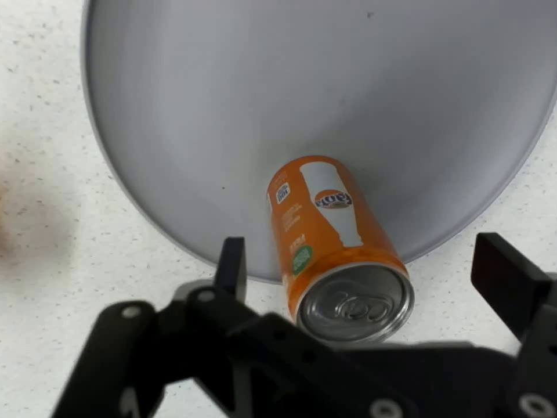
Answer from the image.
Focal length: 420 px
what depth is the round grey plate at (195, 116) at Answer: I'd say 23.9 centimetres.
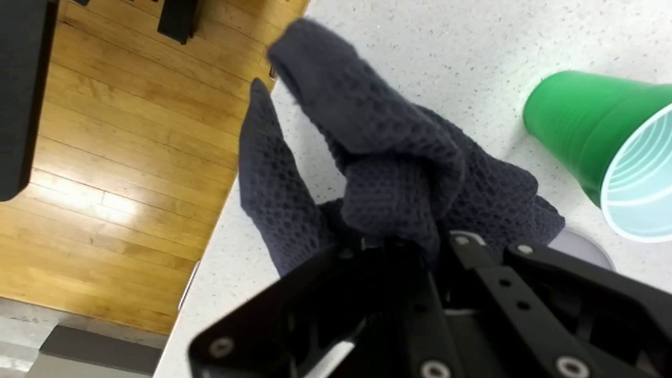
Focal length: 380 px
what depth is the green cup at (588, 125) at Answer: I'd say 22.5 centimetres.
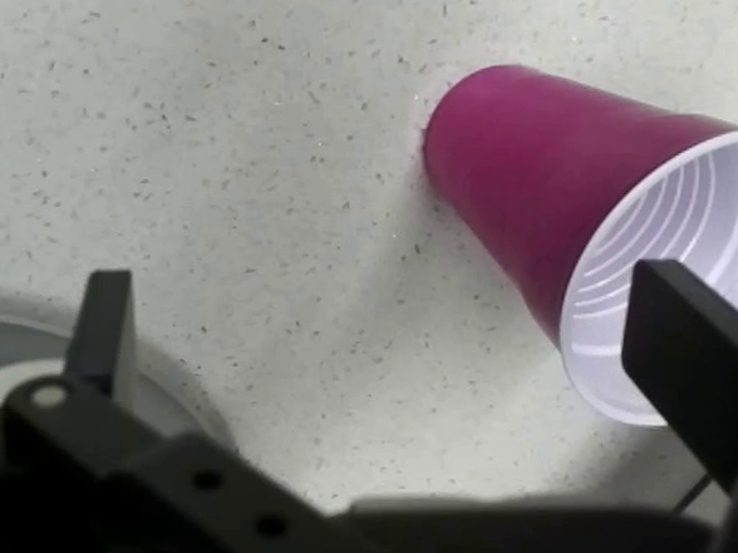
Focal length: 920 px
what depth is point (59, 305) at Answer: I'd say 32.5 centimetres.
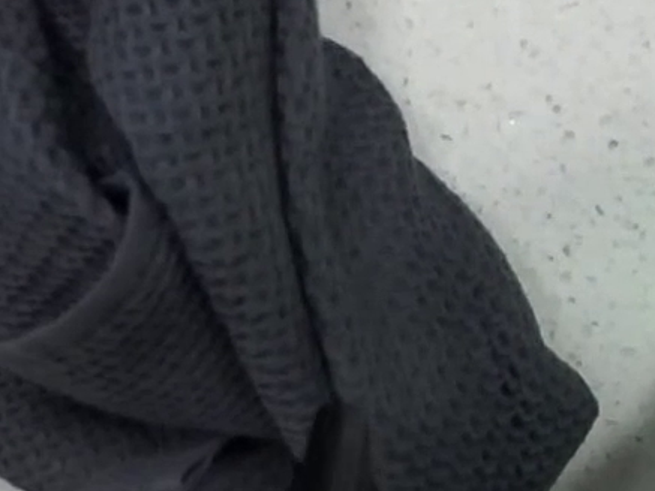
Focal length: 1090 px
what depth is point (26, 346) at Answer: I'd say 22.5 centimetres.
